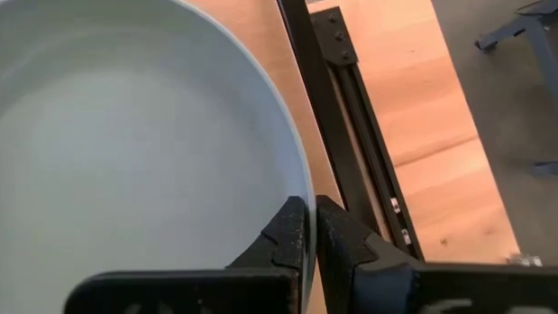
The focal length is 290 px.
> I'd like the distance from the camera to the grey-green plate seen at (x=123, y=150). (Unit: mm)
144
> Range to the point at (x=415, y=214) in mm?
308
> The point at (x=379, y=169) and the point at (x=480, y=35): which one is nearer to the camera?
point at (x=379, y=169)
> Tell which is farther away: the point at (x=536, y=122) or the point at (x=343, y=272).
point at (x=536, y=122)
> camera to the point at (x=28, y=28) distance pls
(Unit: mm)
133
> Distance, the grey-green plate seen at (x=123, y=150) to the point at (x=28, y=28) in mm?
67
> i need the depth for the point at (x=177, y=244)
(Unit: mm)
138
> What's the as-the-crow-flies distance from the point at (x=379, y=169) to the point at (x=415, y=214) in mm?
65
